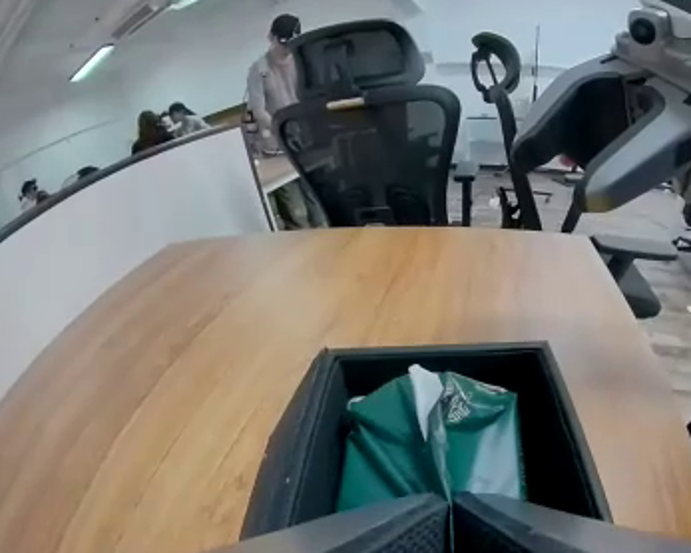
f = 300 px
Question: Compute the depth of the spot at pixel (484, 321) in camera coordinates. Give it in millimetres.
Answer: 285 mm

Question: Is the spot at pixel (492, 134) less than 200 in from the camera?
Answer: yes

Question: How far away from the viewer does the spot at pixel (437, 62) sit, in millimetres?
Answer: 3496 mm

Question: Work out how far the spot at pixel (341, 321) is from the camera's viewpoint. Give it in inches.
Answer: 13.6 in

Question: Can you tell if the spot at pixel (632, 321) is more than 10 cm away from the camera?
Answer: yes

